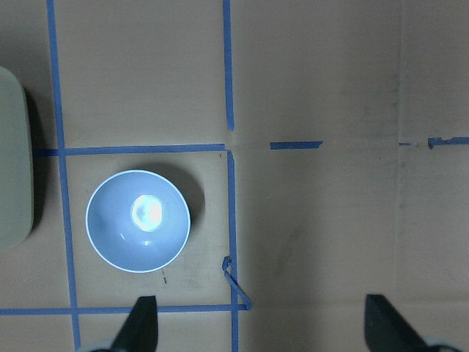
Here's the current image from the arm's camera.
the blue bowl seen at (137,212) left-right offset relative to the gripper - Left by 15.4 cm.
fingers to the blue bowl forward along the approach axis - 32.3 cm.
